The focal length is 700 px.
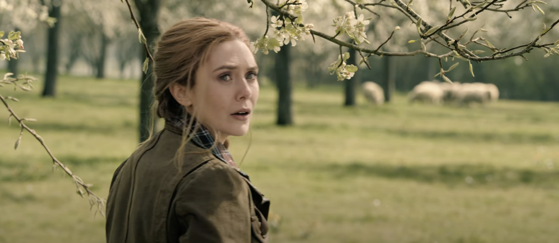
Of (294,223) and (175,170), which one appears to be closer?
(175,170)

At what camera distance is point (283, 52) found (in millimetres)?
22250

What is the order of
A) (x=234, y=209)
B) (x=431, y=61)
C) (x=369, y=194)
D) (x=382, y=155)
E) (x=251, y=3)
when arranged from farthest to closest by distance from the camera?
(x=431, y=61) → (x=382, y=155) → (x=369, y=194) → (x=251, y=3) → (x=234, y=209)

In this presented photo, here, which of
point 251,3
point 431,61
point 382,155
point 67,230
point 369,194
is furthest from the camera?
point 431,61

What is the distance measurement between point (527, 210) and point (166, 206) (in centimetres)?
984

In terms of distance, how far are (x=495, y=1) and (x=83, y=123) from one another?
20282 millimetres

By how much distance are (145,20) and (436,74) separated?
760 cm

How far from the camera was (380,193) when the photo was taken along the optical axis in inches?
470

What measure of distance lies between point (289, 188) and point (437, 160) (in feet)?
17.6

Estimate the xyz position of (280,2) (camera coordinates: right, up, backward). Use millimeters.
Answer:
(4, 476, -2818)

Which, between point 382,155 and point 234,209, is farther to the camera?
point 382,155

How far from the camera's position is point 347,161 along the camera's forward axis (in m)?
15.5

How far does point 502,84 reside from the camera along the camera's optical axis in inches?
2281

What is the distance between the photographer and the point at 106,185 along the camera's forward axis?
1164 centimetres

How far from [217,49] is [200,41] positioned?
0.06 m

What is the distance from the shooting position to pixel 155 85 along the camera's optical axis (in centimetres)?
240

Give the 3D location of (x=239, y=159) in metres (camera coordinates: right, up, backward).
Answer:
(-0.80, -0.76, -13.90)

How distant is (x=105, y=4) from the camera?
3869 centimetres

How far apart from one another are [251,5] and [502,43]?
57.0m

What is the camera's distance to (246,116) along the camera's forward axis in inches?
90.7

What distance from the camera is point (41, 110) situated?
24.1 meters

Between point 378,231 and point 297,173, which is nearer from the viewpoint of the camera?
point 378,231

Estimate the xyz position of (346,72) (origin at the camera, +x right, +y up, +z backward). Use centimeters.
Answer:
(25, 19, -268)
